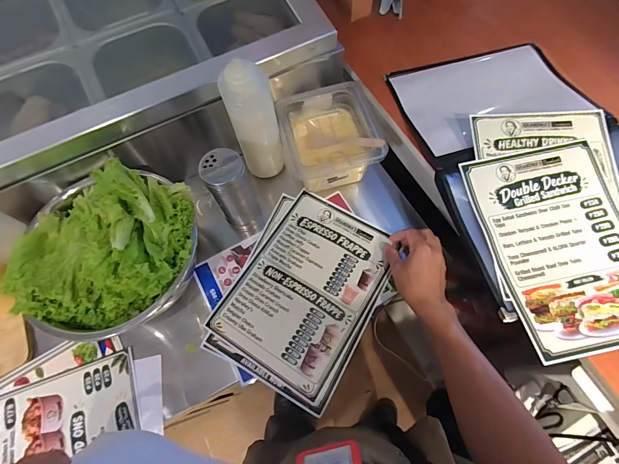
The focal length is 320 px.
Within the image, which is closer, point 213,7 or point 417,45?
point 213,7

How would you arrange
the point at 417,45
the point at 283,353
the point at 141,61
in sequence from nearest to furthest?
the point at 283,353
the point at 141,61
the point at 417,45

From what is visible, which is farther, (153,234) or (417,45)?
(417,45)

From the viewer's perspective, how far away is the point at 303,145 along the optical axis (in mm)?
598

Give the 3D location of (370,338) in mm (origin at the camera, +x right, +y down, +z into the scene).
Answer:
(243, 427, 1294)

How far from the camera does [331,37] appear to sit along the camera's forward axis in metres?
0.514

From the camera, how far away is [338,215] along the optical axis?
0.582 metres

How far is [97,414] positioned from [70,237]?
262mm

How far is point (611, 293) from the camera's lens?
1.414 feet

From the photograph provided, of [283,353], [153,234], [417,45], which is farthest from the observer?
[417,45]

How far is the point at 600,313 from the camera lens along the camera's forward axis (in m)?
0.421

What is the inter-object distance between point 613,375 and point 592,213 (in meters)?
0.223

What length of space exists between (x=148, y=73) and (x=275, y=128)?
0.247m

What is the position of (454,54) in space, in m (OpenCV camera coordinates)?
(0.289, -0.352, 0.642)

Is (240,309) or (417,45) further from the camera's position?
(417,45)

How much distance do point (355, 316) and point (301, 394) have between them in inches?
5.48

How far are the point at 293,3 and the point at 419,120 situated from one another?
0.932 feet

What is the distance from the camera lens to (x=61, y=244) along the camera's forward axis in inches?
18.46

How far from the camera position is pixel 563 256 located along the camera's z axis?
0.459m

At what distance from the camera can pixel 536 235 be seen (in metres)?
0.473

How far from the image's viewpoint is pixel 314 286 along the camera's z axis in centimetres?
53.7

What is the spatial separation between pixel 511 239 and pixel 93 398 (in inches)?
25.98

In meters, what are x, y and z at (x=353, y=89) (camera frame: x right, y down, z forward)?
(0.077, -0.250, 0.567)
